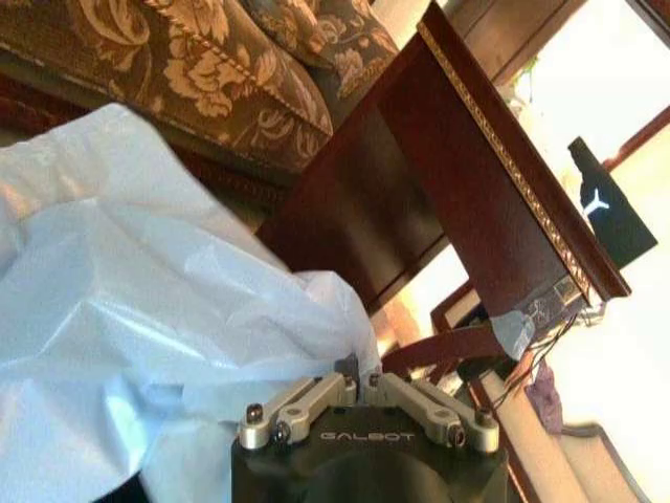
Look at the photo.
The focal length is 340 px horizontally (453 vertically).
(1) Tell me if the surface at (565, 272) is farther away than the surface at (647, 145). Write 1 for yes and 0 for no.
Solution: 0
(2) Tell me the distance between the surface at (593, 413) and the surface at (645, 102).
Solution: 1.63 meters
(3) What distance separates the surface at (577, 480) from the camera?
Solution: 2.20 meters
